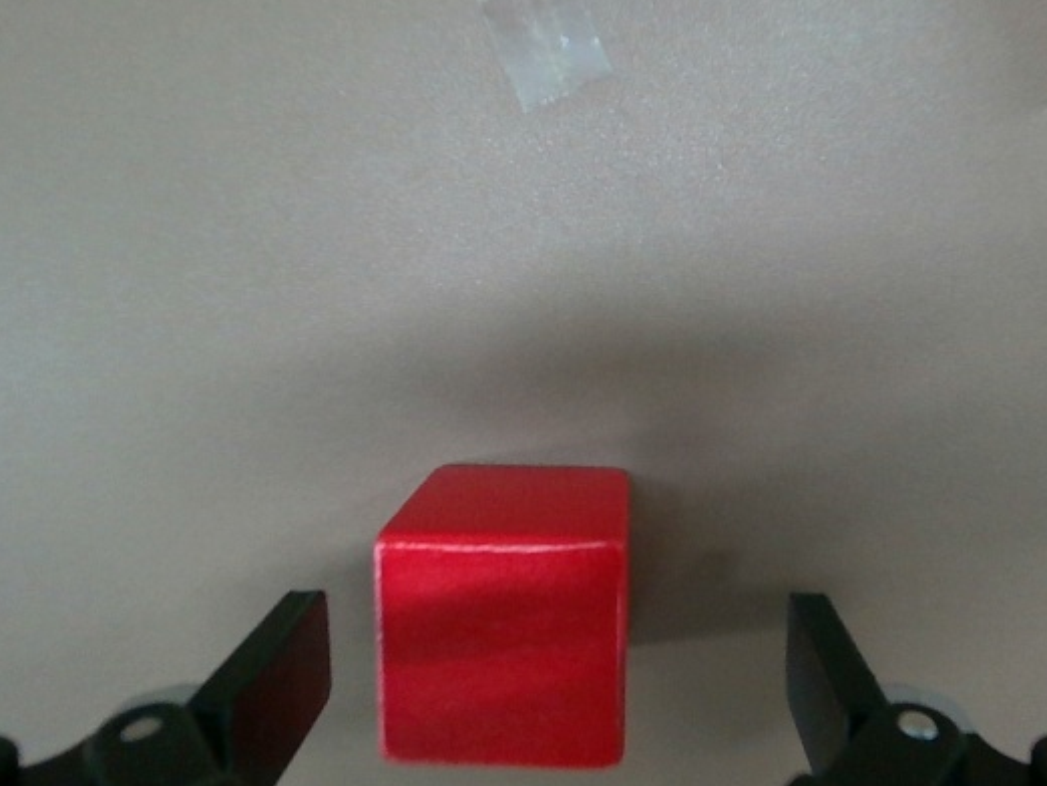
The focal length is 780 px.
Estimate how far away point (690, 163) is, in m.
0.184
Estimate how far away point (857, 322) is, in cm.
18.8
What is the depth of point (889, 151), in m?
0.183
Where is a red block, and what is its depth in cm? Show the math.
Location: (503, 563)
Endpoints: (378, 617), (625, 617)
Size in the image = 625 - 378 = 247 px
Real size ≈ 4.7 cm
Depth = focal length · real size / size in the image = 780 · 4.7 / 247 = 14.8 cm
